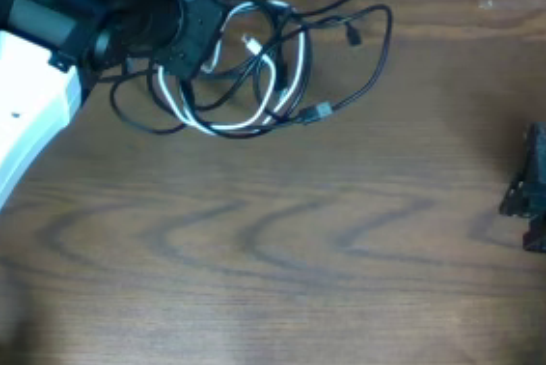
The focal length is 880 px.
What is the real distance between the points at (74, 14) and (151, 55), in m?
0.184
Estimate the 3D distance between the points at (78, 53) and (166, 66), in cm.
19.2
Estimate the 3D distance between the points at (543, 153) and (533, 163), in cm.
1.4
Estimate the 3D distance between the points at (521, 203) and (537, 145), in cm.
5.7
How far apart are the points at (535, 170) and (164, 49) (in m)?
0.310
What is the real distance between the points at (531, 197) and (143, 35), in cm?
32.9
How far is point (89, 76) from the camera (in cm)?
52.6
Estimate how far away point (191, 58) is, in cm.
66.5
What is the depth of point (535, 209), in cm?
69.9
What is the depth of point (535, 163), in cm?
70.5
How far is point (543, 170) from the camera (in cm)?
70.0
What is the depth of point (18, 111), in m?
0.472
